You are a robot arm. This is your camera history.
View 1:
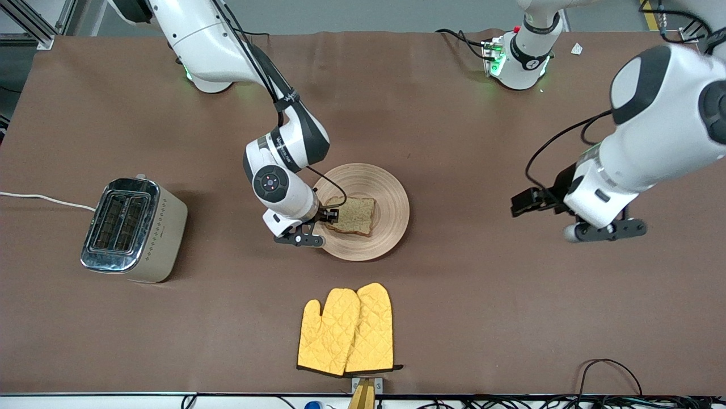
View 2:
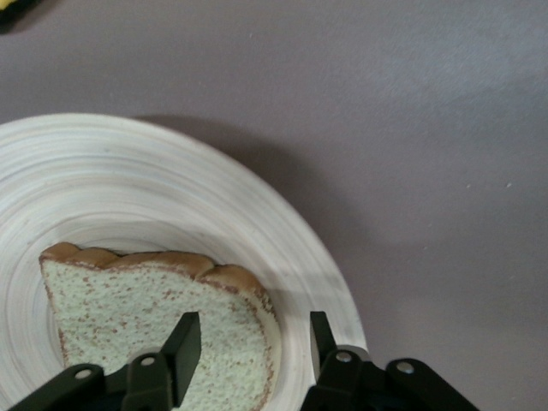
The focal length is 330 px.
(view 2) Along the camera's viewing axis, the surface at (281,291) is 18 centimetres out.
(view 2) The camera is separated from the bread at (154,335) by 19 centimetres.
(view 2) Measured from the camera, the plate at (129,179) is 17 centimetres away.
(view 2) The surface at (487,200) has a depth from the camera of 19 centimetres.
